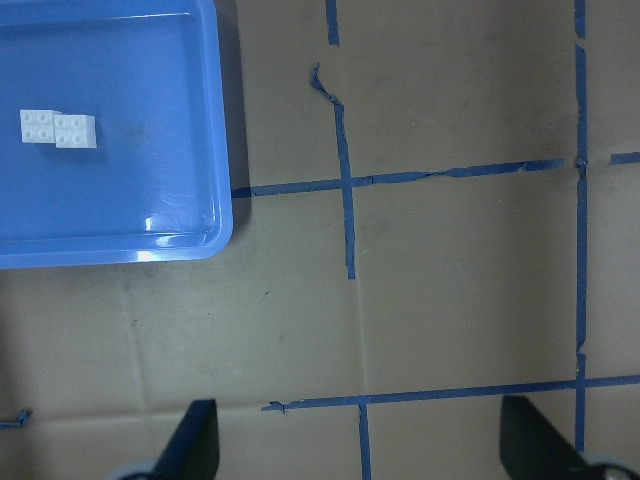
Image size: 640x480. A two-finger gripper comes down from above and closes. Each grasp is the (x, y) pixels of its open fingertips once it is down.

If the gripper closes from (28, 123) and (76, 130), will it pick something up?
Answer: No

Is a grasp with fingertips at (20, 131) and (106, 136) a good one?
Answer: Yes

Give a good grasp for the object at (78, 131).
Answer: [[60, 100], [64, 158]]

